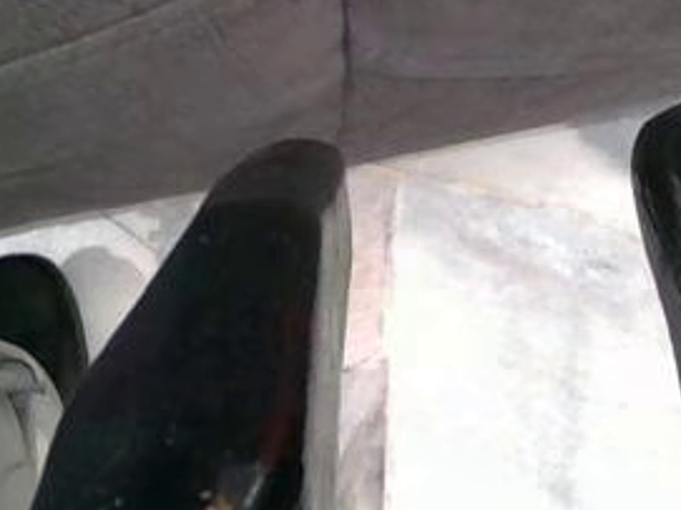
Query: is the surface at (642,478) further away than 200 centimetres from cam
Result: no
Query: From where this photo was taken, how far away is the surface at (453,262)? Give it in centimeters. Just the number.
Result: 66.8
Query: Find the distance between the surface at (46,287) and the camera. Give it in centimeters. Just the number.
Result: 62.3
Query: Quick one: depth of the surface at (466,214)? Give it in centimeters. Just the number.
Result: 66.7
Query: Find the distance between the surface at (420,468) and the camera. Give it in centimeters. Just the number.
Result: 67.5
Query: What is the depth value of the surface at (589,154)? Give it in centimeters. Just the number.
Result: 68.6
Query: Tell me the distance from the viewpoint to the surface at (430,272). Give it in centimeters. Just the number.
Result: 66.5
